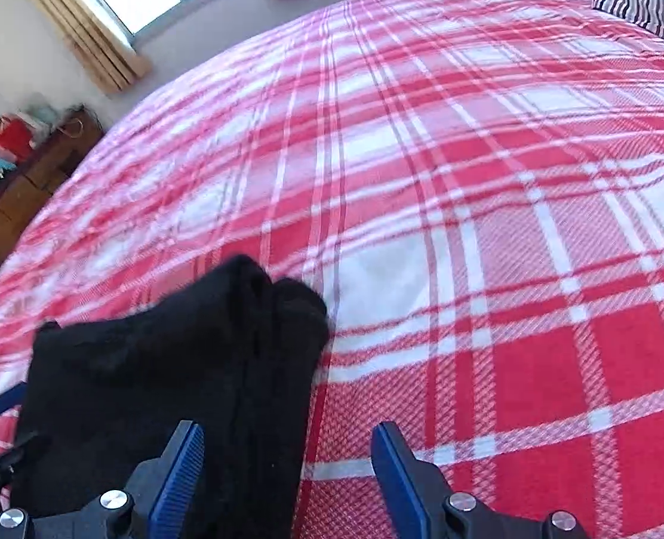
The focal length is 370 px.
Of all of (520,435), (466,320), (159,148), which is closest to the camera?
(520,435)

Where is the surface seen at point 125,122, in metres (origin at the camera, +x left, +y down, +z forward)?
(0.745, -0.595, 1.152)

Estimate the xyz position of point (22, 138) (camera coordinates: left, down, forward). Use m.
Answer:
(2.138, -1.084, 1.827)

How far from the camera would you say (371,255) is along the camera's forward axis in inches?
7.20

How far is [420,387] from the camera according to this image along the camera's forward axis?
0.127m

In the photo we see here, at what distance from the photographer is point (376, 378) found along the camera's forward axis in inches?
5.48

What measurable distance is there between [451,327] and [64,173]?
2678 millimetres

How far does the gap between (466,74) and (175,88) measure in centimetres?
110.4

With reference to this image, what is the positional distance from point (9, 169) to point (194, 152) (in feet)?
7.303

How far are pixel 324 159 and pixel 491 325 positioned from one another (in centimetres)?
21.7

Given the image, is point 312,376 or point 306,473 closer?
point 306,473

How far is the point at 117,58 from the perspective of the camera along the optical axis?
71.90 inches

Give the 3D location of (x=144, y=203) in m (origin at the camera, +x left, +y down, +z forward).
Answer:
(0.244, -0.096, 0.437)

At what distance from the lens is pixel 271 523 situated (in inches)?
4.11

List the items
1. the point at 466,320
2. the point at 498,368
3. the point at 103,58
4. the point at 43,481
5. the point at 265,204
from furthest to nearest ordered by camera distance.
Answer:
the point at 103,58
the point at 265,204
the point at 43,481
the point at 466,320
the point at 498,368

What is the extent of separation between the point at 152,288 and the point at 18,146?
2.688 metres

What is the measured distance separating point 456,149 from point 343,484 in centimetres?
21.2

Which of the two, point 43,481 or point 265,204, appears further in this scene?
point 265,204

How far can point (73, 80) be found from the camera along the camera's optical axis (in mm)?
1927

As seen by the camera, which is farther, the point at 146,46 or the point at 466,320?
the point at 146,46

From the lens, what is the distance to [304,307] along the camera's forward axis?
0.161 meters

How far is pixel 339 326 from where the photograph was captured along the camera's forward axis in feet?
0.544

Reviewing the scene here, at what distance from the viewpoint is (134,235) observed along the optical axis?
38.3cm
